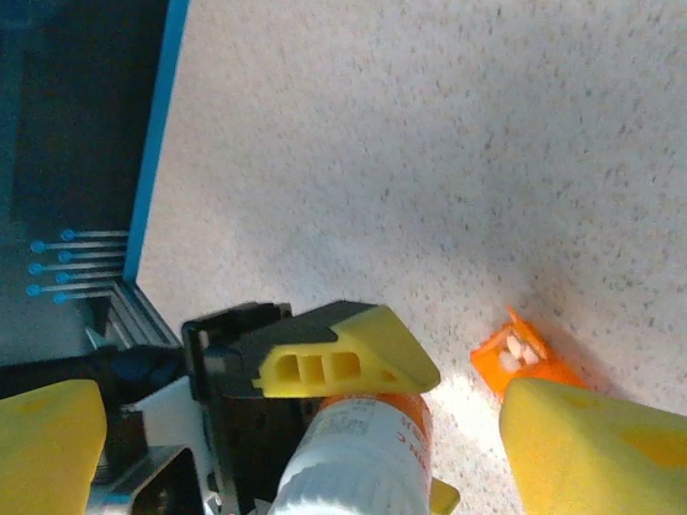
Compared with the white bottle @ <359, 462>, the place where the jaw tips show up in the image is higher.
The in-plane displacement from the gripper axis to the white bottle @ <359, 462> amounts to 1.6 cm right and 4.3 cm down.
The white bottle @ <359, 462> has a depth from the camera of 13.0 cm.
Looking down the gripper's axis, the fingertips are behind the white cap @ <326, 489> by 1.1 cm.
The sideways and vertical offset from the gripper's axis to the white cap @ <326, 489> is 0.7 cm right and 4.2 cm down.
